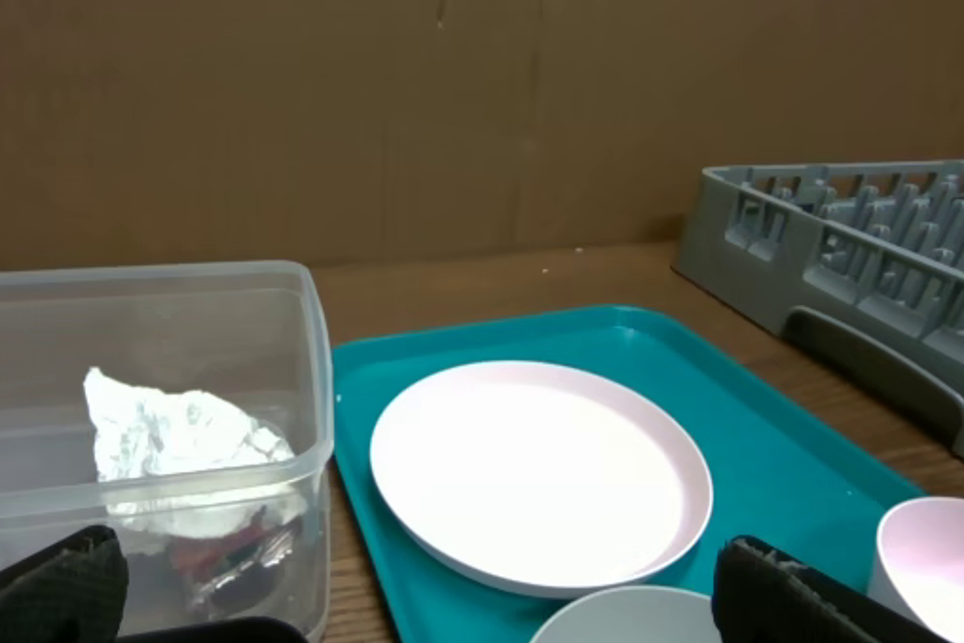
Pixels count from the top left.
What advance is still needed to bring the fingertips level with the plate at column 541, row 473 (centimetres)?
~21.8 centimetres
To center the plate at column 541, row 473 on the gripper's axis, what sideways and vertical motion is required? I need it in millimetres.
69 millimetres to the right / 153 millimetres down
